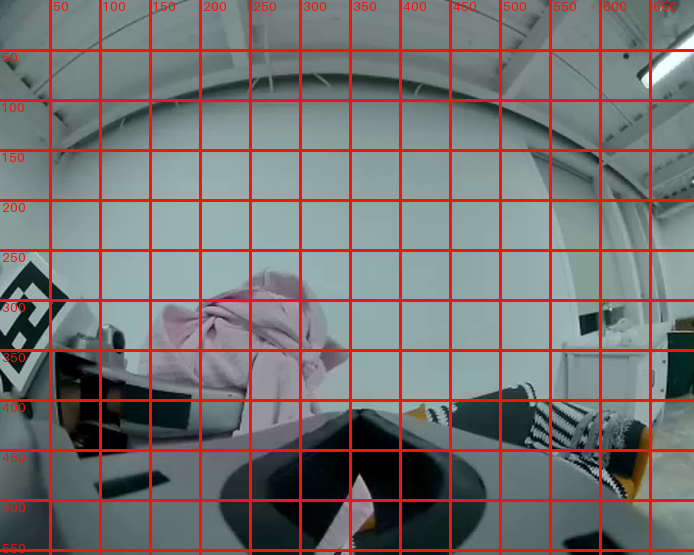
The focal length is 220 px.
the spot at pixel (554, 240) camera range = 107.3 cm.
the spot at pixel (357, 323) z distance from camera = 91.0 cm.
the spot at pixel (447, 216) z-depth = 105.6 cm.
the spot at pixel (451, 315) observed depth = 93.7 cm.
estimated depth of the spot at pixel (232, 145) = 109.6 cm.
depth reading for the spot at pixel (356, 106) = 120.8 cm.
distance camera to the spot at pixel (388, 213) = 103.8 cm.
